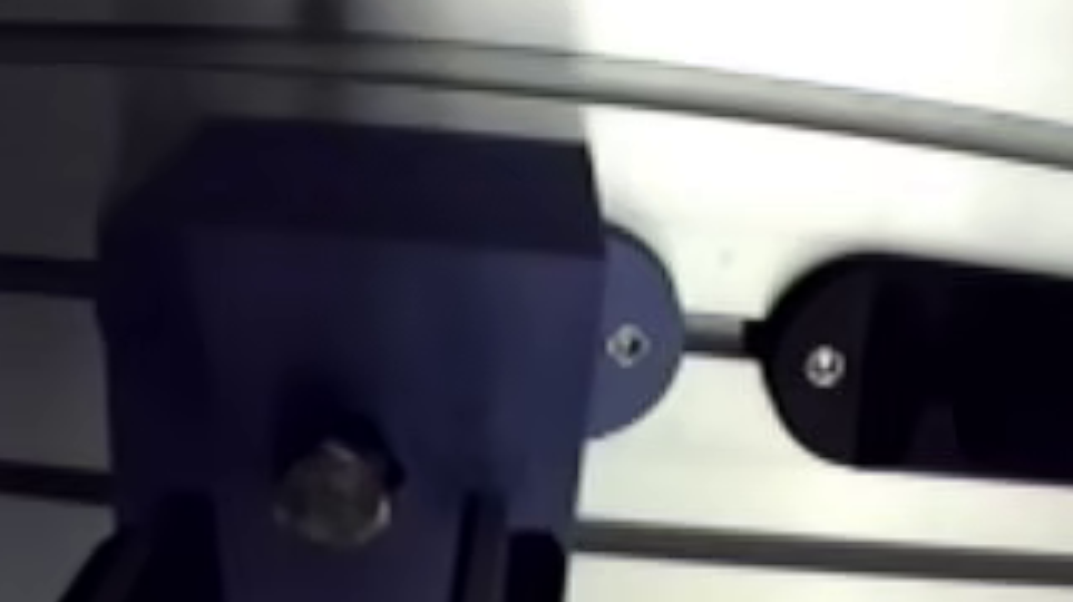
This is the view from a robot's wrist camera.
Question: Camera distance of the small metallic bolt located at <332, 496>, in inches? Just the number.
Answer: 7.3

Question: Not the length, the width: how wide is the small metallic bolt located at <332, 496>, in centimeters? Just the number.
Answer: 1.6

